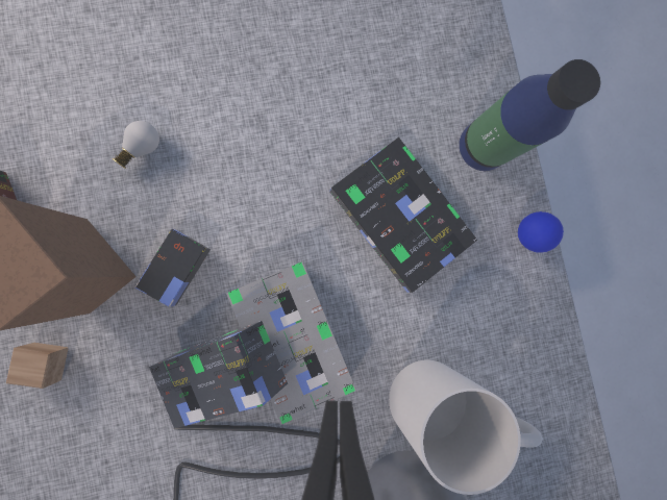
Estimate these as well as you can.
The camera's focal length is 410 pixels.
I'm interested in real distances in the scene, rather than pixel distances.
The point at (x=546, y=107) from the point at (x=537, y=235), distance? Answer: approximately 0.130 m
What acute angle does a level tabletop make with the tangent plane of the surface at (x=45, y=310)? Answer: approximately 90 deg
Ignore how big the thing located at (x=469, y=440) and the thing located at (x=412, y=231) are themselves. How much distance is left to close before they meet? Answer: approximately 0.068 m
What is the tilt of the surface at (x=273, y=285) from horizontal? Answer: approximately 0 deg
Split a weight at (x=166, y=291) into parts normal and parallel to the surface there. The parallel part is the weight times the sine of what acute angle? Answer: approximately 0 deg
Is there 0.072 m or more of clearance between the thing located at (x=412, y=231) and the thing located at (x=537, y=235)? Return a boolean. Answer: false
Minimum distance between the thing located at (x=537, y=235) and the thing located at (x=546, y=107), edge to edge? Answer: approximately 0.055 m
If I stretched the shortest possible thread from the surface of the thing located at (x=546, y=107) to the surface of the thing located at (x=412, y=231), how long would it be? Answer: approximately 0.048 m
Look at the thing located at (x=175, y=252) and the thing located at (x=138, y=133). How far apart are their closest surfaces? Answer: approximately 0.071 m
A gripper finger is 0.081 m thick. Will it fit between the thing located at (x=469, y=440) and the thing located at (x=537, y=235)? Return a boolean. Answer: true
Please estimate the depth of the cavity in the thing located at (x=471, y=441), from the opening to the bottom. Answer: approximately 0.092 m
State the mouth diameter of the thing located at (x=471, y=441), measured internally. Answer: approximately 0.072 m
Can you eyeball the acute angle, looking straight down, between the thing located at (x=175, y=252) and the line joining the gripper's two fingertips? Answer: approximately 60 deg
